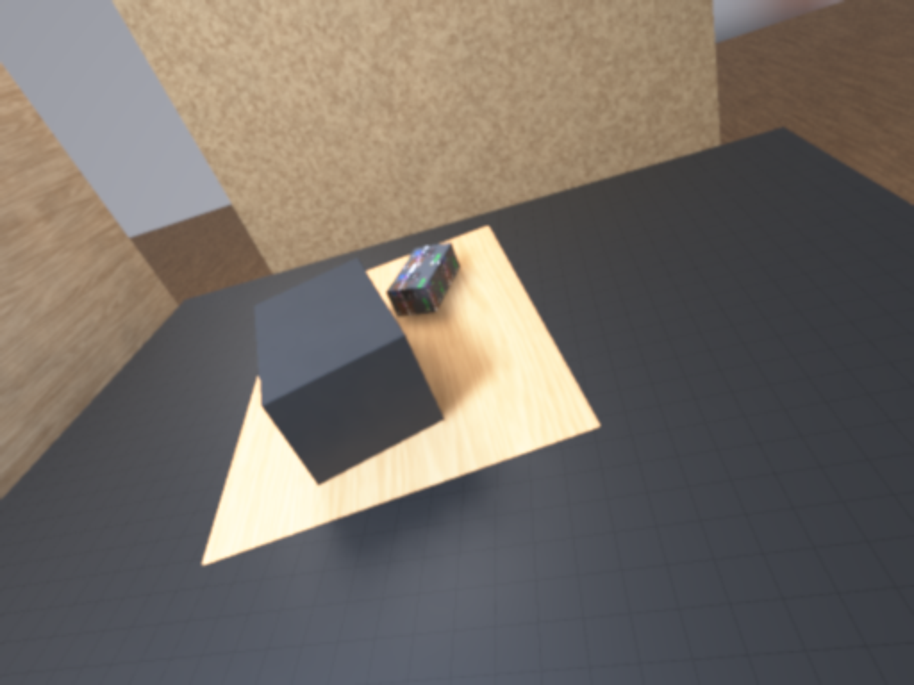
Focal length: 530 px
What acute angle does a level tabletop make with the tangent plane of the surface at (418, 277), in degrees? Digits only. 2
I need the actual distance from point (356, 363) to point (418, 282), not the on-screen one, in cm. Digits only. 22
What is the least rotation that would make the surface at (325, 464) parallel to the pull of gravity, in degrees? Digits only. 0
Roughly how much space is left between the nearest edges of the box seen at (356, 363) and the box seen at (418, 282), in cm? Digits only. 2
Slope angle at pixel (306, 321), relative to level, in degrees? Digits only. 0
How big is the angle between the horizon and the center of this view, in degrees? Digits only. 33
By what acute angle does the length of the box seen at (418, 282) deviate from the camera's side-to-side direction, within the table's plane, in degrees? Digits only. 73
